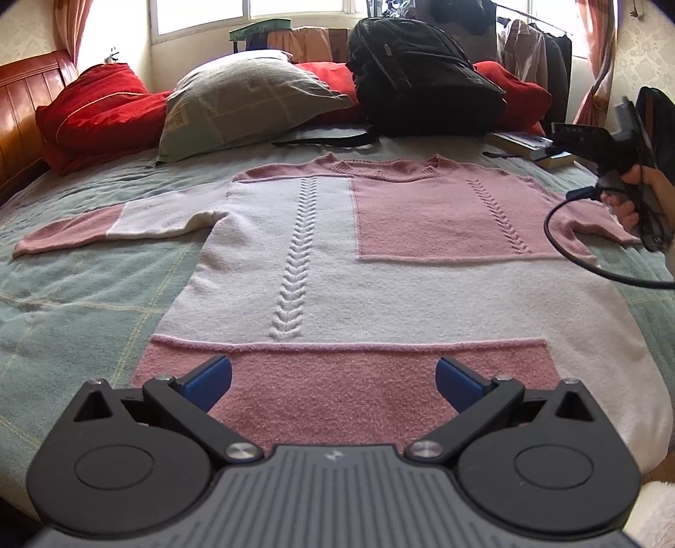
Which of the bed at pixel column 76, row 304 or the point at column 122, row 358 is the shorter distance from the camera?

The point at column 122, row 358.

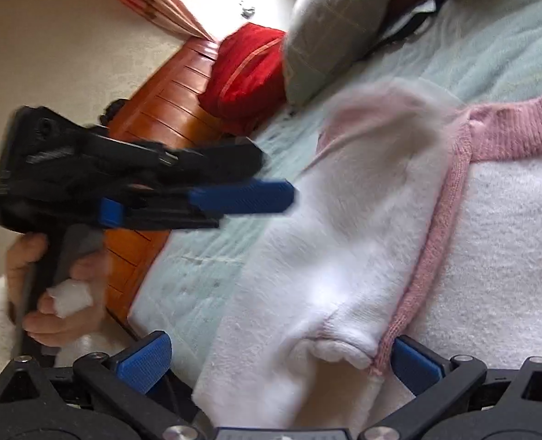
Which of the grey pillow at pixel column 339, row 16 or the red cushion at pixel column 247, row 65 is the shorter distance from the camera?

The grey pillow.

